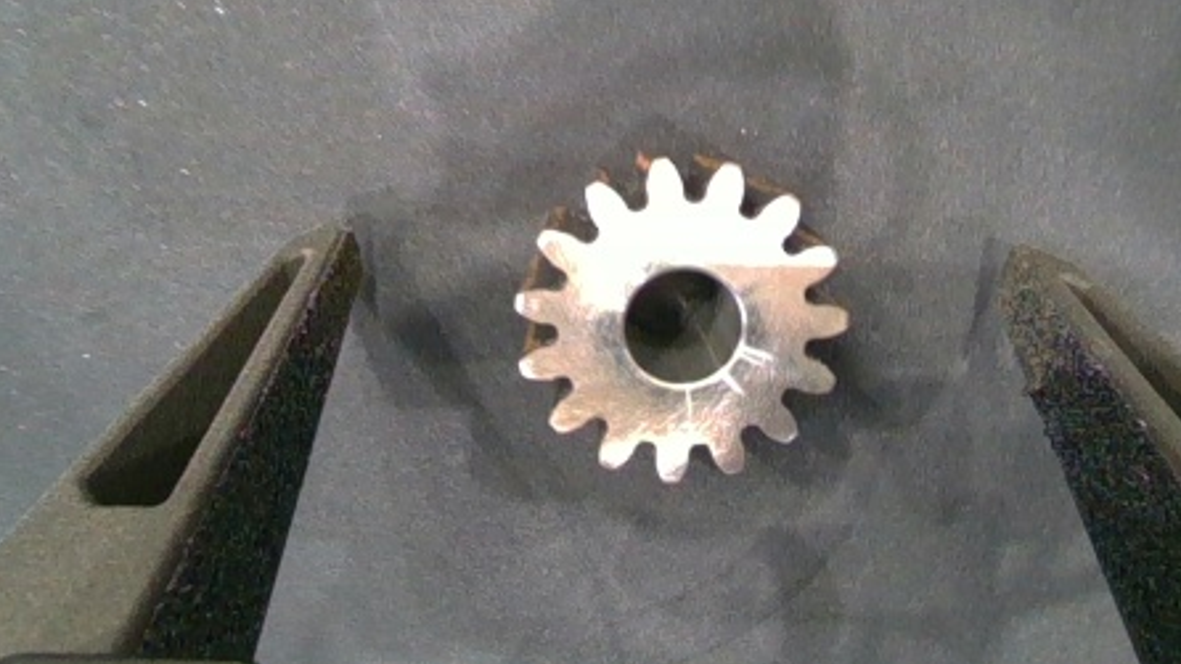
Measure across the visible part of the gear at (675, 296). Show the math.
True size ≈ 3.9 cm
Opposite edges: (654, 163), (699, 442)
Size in pixels = sqrt((699 - 654)^2 + (442 - 163)^2) = 283 px
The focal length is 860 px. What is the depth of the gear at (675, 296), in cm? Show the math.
Distance = focal length * true size / size in pixels = 860 * 3.9 / 283 = 11.9 cm
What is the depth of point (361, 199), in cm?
12.7
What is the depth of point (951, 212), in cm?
13.1
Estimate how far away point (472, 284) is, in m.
0.130
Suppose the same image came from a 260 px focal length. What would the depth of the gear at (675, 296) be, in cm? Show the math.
Distance = focal length * true size / size in pixels = 260 * 3.9 / 283 = 3.6 cm
